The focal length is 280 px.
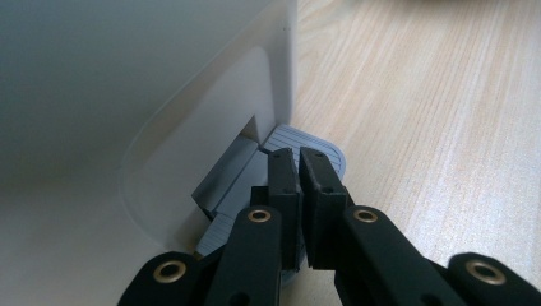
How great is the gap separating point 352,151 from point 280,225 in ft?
0.276

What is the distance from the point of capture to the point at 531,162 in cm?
12.1

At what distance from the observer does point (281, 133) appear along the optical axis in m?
0.122

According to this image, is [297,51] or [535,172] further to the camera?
[297,51]

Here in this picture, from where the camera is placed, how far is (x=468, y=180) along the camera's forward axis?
0.120m

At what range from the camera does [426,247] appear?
10.6 centimetres

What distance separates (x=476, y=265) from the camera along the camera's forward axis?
0.166ft

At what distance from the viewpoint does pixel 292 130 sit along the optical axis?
122 mm

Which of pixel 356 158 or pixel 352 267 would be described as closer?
pixel 352 267

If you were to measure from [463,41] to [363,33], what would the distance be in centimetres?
6.1

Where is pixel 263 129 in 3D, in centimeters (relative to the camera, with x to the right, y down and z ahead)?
(-0.3, -0.9, 10.7)

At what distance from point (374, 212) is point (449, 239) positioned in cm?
6.3

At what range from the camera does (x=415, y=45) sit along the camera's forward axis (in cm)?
17.5

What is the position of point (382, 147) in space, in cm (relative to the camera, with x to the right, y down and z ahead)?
(5.4, -0.3, 13.5)

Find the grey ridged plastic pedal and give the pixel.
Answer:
(306, 144)

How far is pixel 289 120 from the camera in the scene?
13.2cm

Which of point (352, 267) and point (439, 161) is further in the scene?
point (439, 161)

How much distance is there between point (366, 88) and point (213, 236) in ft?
0.389
